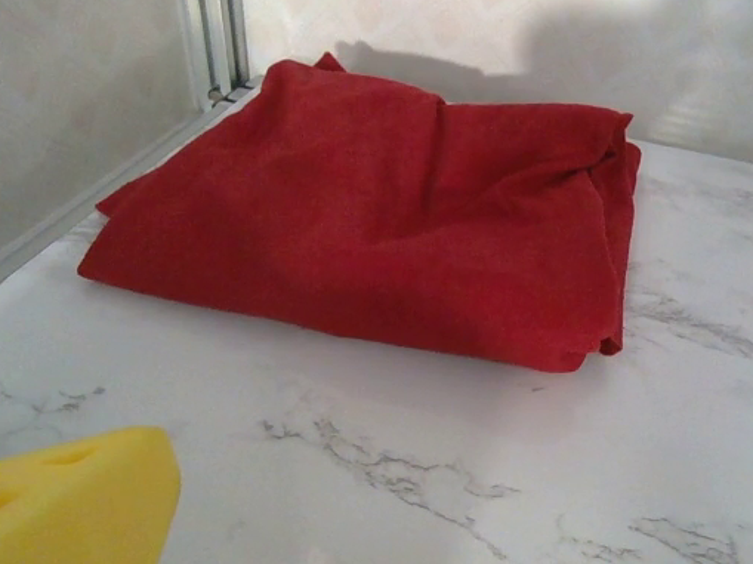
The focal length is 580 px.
How far to the side of the end effector does the red tee lie?
3.8cm left
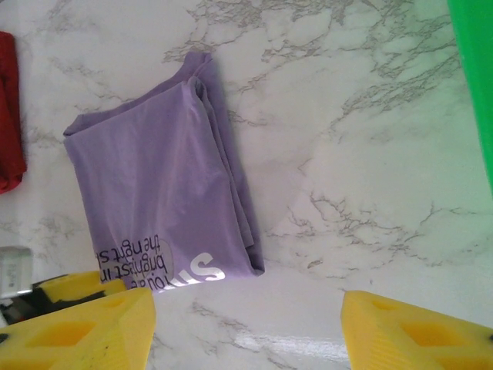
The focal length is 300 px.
How far to the side of the end effector does the green plastic basket at (473, 76) lie?
10.2cm right
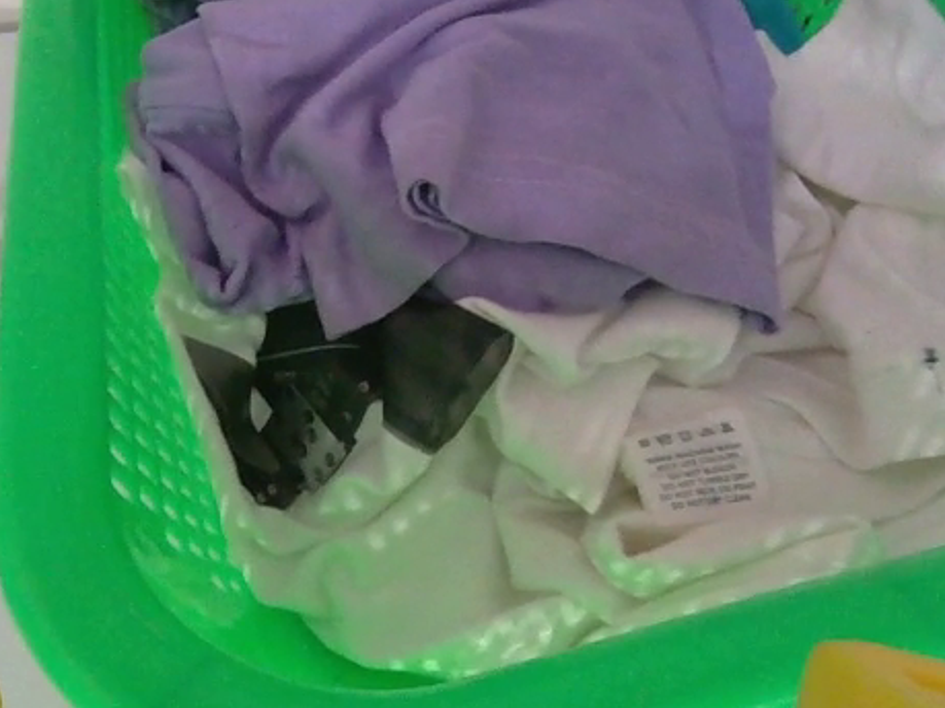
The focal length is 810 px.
How far to the side of the end effector does the green basket at (62, 383) lie?
6.2cm left
